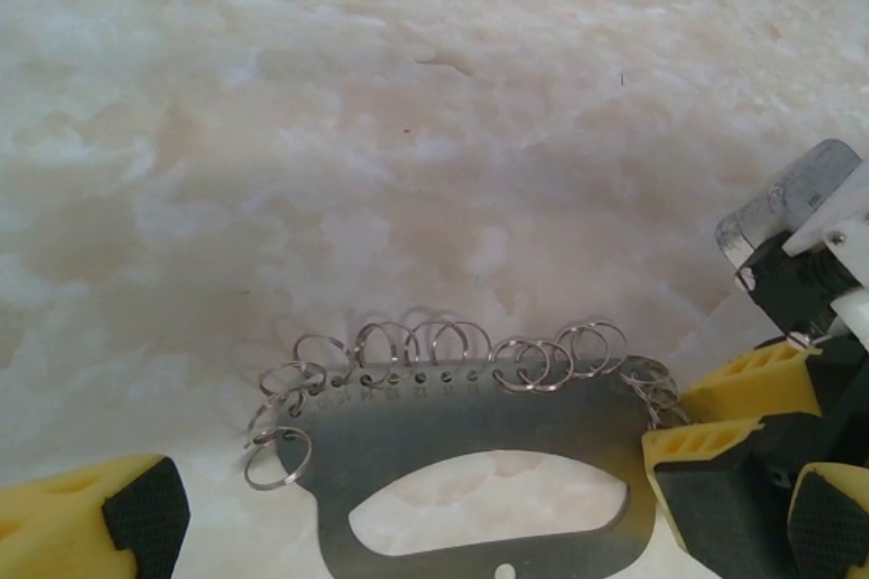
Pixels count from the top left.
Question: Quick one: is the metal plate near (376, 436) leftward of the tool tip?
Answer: yes

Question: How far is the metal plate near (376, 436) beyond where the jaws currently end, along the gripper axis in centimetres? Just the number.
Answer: 10.1

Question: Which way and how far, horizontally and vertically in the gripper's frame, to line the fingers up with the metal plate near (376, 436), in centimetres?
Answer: left: 3.9, then down: 7.9

